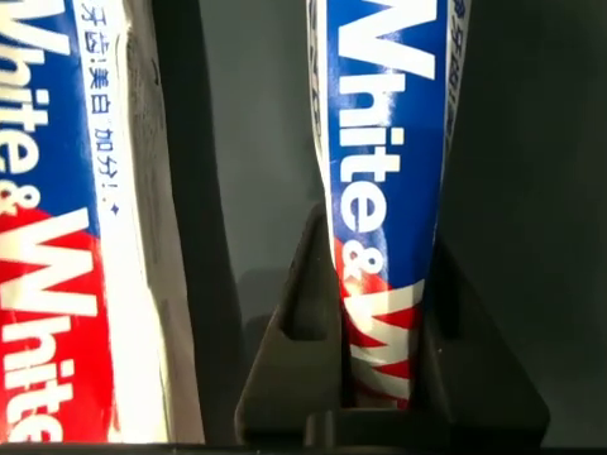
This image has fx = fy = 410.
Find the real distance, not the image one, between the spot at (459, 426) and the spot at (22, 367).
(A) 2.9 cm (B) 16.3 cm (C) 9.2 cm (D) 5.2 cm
C

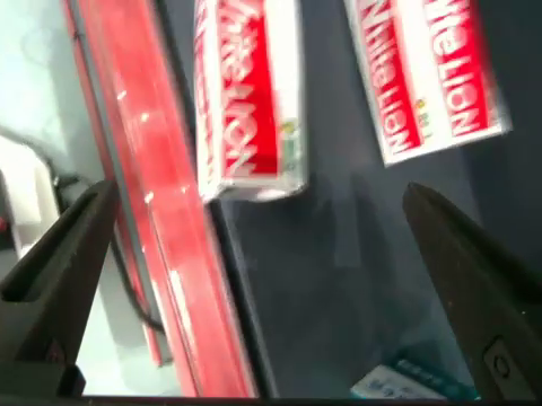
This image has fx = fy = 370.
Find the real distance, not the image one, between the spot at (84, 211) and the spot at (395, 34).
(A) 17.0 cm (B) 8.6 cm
A

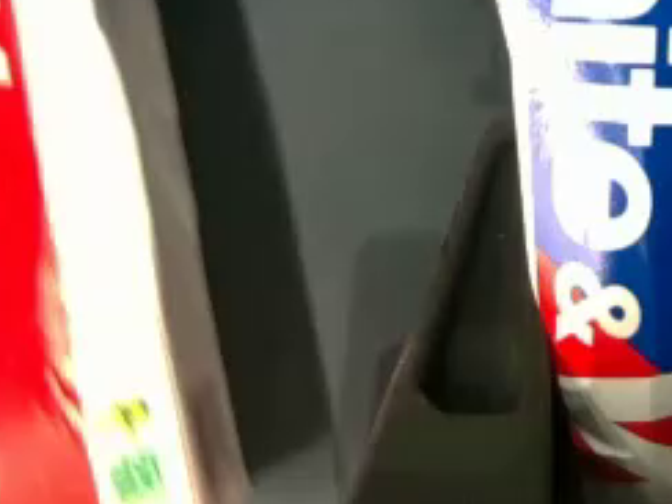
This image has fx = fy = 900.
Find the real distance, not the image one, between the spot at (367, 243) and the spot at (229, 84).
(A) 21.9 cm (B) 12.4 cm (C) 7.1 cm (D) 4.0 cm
D

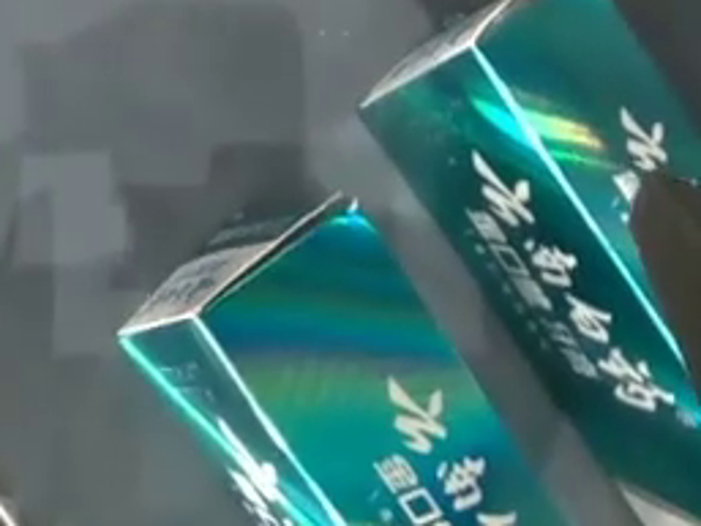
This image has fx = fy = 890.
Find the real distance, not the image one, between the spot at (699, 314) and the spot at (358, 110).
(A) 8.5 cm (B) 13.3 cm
B

